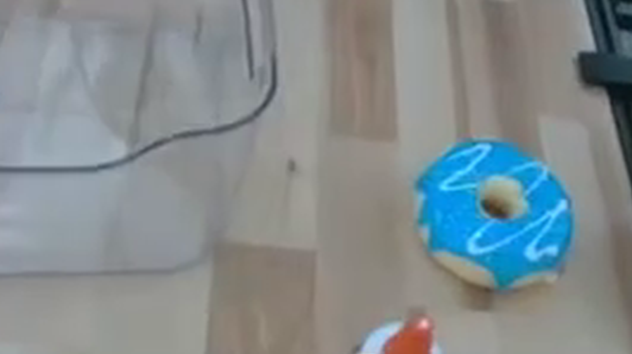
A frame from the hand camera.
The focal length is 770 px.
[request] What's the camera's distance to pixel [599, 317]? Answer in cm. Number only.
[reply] 38.0
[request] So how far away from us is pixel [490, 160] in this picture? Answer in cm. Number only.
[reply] 39.5
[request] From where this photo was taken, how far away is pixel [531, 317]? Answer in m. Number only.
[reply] 0.374
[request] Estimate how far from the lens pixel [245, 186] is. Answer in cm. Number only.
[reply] 39.6
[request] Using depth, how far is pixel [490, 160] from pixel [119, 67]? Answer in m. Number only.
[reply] 0.194
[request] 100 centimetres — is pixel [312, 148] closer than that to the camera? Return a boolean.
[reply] True
